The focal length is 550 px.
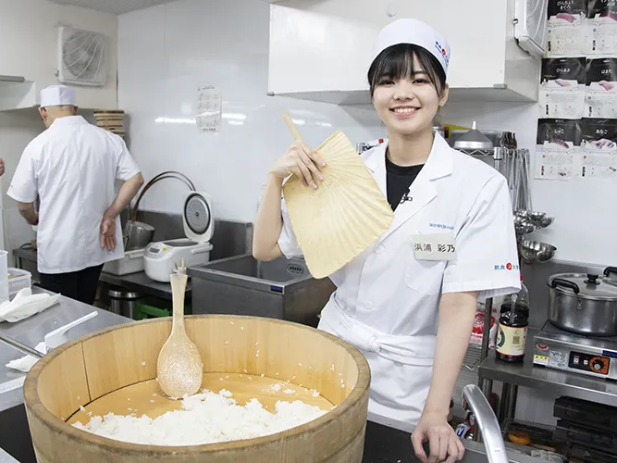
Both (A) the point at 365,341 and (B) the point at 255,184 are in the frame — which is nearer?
(A) the point at 365,341

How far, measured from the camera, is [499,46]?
1694 millimetres

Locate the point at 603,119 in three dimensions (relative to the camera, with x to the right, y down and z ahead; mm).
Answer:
(1116, -422, 2092)

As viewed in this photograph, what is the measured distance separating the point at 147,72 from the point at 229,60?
81cm

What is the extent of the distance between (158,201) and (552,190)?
251cm

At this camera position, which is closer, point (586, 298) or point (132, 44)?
point (586, 298)

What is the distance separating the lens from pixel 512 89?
182cm

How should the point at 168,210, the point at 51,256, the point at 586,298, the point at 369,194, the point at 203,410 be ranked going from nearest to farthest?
the point at 203,410, the point at 369,194, the point at 586,298, the point at 51,256, the point at 168,210

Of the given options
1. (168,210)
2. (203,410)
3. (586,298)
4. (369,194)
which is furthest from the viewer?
(168,210)

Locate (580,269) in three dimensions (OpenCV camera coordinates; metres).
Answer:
(1.05, 0.14, 2.14)

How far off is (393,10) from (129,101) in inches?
98.5

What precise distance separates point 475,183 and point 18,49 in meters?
3.18

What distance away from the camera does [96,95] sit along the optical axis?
12.4 ft

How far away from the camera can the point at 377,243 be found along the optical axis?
4.20 ft

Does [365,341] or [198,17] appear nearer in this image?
[365,341]

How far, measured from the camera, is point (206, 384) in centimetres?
104

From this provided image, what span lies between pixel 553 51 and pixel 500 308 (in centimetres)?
102

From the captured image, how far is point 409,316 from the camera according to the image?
1.27m

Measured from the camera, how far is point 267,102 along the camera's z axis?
305cm

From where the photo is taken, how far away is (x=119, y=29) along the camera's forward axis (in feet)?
12.7

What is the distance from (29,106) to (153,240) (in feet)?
3.79

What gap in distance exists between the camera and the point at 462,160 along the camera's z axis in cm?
126

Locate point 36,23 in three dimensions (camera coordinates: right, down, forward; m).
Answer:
(-1.71, -1.30, 3.42)
